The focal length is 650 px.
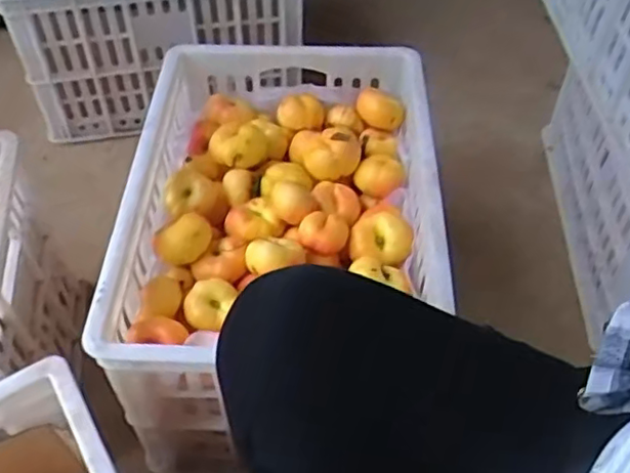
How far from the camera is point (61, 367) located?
58.5 centimetres

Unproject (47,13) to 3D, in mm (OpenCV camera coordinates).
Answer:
(-414, -345, 1010)

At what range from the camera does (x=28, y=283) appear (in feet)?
2.538

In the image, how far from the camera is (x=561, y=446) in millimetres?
577

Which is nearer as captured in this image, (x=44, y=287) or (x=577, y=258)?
(x=44, y=287)

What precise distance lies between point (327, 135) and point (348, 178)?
0.206 ft

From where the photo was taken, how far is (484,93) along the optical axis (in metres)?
1.205

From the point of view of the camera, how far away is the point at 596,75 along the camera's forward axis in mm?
820

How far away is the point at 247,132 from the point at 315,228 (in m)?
0.178

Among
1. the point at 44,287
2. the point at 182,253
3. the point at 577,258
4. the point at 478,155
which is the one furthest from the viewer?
the point at 478,155

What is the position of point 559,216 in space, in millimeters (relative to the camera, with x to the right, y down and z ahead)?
(415, -34, 1118)

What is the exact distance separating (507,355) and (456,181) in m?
0.582

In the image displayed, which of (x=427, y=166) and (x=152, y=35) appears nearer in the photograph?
(x=427, y=166)

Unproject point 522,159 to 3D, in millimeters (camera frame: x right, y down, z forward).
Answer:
(369, -137, 1170)

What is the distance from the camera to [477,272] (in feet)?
3.250

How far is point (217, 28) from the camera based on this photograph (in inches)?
43.50

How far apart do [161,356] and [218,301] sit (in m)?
0.126

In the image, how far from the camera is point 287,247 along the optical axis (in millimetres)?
743

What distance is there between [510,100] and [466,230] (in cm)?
32.4

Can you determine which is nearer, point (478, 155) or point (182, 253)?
point (182, 253)

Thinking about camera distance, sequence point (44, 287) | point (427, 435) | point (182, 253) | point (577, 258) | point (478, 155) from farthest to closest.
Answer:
1. point (478, 155)
2. point (577, 258)
3. point (44, 287)
4. point (182, 253)
5. point (427, 435)

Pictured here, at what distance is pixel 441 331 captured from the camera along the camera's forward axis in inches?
20.47

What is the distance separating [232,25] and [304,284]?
0.744m
